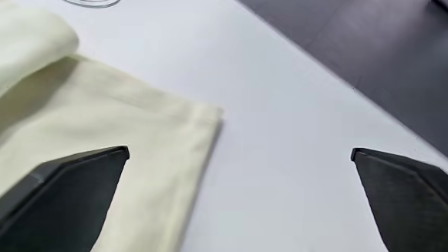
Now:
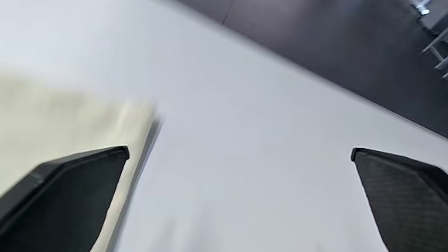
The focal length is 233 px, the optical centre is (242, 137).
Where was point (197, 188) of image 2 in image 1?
[275, 214]
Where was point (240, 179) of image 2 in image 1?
[313, 218]
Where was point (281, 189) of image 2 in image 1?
[350, 241]
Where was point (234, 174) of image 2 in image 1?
[308, 211]
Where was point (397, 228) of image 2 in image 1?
on the gripper
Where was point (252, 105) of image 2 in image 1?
[337, 148]
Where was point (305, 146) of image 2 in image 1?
hidden
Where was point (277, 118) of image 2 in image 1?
hidden
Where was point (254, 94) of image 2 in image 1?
[341, 137]
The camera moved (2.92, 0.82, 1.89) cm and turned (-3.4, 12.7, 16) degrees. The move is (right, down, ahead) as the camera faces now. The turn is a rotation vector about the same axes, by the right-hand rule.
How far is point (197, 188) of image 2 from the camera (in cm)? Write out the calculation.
In image 1: (275, 214)
Lens distortion: small
Without the rotation = (275, 214) rotated by (3.4, -12.7, -16) degrees = (241, 193)
Disparity in x = 241 − 197 = 44 px
Pixels from centre = 241 − 242 = -1 px
Depth = (focal length × move right − pixels from centre × move ahead) / disparity = (233 × 2.92 − (-1) × 1.89) / 44 = (680.36 − (-1.89)) / 44 = 682.25 / 44 = 15.5 cm
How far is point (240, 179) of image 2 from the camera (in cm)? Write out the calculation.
In image 1: (313, 218)
Lens distortion: small
Without the rotation = (313, 218) rotated by (3.4, -12.7, -16) degrees = (275, 185)
Disparity in x = 275 − 240 = 35 px
Pixels from centre = 275 − 242 = 33 px
Depth = (focal length × move right − pixels from centre × move ahead) / disparity = (233 × 2.92 − 33 × 1.89) / 35 = (680.36 − 62.37) / 35 = 617.99 / 35 = 17.7 cm
